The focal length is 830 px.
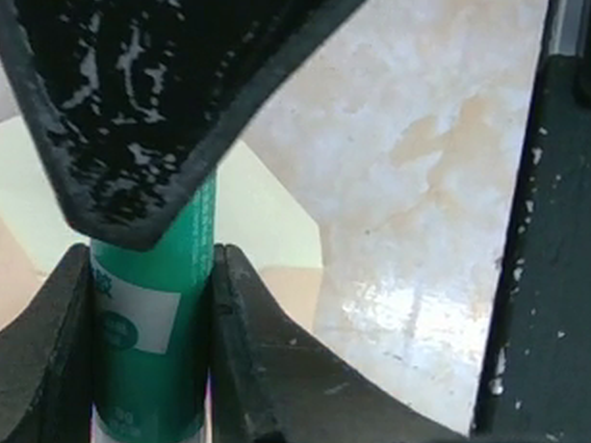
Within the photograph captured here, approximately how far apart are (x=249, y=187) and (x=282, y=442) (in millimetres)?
272

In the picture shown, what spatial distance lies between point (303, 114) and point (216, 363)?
0.814 ft

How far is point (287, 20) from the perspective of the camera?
0.268 feet

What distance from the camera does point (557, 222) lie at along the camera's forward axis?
0.359 m

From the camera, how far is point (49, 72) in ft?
0.275

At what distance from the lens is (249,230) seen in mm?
339

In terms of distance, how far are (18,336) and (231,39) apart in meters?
0.047

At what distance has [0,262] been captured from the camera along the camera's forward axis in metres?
0.321

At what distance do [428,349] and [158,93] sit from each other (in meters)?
0.264

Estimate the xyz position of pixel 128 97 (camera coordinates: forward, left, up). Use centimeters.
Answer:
(8.7, 1.8, 1.3)

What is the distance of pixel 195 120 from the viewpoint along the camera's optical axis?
0.296ft

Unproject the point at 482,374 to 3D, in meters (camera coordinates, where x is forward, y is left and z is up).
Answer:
(0.339, -0.069, -0.058)

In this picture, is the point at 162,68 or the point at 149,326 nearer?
the point at 162,68

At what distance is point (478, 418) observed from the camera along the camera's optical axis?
0.333 metres

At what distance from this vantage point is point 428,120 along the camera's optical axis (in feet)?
1.212

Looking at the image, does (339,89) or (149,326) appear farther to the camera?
(339,89)

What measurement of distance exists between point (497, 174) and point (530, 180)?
0.013 metres

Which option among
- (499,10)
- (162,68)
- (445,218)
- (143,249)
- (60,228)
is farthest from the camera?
(499,10)

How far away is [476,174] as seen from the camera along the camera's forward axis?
14.32 inches

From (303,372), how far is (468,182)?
278mm

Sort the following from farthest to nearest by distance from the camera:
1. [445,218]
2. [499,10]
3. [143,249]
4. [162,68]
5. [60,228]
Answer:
[499,10]
[445,218]
[60,228]
[143,249]
[162,68]

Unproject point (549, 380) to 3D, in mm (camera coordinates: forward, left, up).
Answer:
(336, -93, -59)

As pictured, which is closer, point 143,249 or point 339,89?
point 143,249
